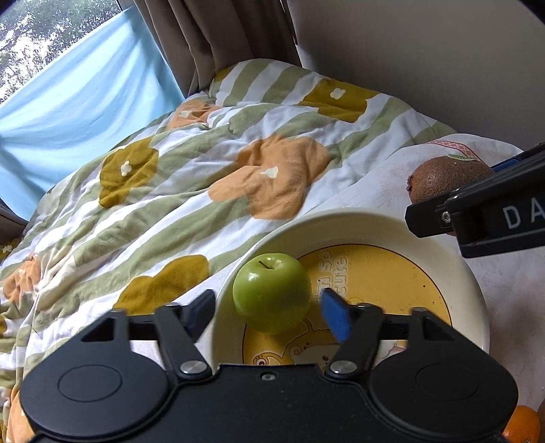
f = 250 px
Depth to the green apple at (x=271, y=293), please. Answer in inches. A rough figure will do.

6 in

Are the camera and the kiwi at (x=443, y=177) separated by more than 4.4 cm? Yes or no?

yes

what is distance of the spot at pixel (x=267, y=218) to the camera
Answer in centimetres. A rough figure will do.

49 cm

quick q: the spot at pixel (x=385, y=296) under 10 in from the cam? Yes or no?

yes

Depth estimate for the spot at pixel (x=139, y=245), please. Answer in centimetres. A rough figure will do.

54 cm

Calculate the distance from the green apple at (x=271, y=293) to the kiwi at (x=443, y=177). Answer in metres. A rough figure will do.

0.11 m

